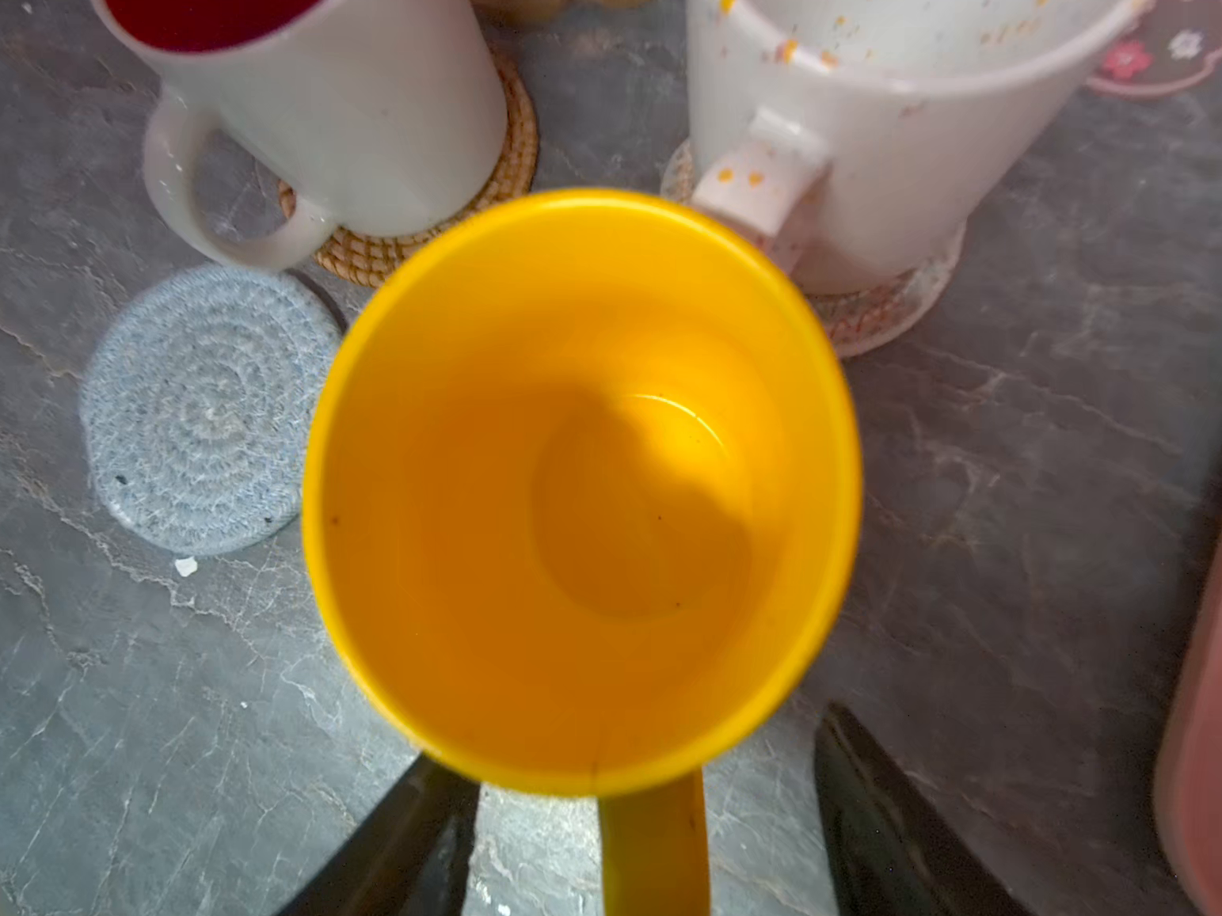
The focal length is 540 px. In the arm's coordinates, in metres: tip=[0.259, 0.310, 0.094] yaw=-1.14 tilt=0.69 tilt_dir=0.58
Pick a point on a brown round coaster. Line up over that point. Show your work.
Brown round coaster: at (363, 258)
Spot straight below the gripper: (635, 742)
Gap right in the image ≈ -0.114 m
Gap up in the image ≈ 0.137 m
Image right, in the arm's axes = (cos(yaw), sin(yaw)) = (cos(-1.14), sin(-1.14)) = (0.418, -0.909)
Image up, in the arm's axes = (-sin(yaw), cos(yaw)) = (0.909, 0.418)
Move = gap right × image right + gap up × image up = -0.114 × (0.418, -0.909) + 0.137 × (0.909, 0.418) = (0.077, 0.161) m
Goal = tip + move = (0.259, 0.310) + (0.077, 0.161) = (0.336, 0.471) m
Distance to move = √(0.077² + 0.161²) = 0.178 m
Lined up to begin with (within 0.02 m)? 0.178 ≥ 0.02, so no
